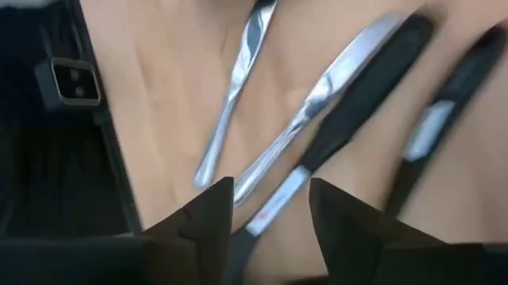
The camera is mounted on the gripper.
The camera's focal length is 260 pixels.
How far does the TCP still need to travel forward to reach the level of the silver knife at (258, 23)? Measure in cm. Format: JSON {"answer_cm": 15.3}
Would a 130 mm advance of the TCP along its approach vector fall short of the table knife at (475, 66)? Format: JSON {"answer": false}
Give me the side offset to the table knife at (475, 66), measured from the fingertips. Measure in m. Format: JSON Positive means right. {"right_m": 0.134}
